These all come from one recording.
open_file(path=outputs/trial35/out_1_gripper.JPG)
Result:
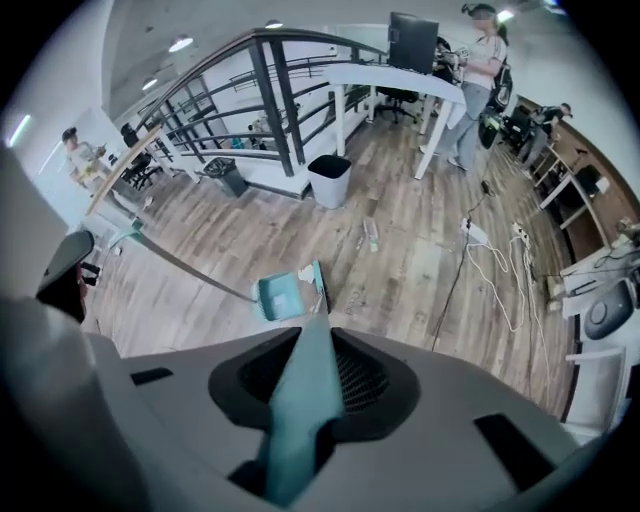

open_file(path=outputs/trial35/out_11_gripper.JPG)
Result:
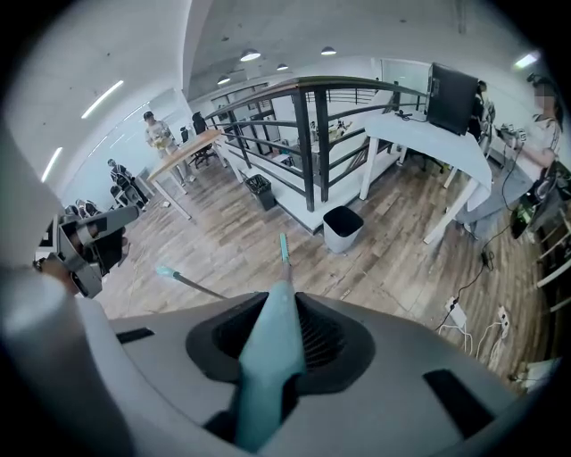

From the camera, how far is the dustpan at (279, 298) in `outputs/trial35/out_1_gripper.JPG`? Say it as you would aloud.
seventy-nine centimetres
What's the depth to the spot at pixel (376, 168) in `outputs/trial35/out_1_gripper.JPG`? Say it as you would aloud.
one hundred fourteen centimetres
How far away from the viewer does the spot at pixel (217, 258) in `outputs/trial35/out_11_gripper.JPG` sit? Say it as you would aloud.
one hundred seventeen centimetres
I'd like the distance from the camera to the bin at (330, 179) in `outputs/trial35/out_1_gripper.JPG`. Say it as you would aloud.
seventy-five centimetres
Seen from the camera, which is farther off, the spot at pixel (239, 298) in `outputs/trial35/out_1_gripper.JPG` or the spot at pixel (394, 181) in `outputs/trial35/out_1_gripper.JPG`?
the spot at pixel (394, 181) in `outputs/trial35/out_1_gripper.JPG`
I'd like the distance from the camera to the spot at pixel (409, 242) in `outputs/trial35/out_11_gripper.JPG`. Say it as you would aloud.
eighty-six centimetres
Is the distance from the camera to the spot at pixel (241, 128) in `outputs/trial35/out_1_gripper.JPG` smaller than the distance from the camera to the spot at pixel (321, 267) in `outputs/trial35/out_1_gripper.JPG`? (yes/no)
no
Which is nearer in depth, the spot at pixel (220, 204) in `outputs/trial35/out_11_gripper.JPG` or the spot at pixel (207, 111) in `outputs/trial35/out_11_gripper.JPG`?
the spot at pixel (220, 204) in `outputs/trial35/out_11_gripper.JPG`
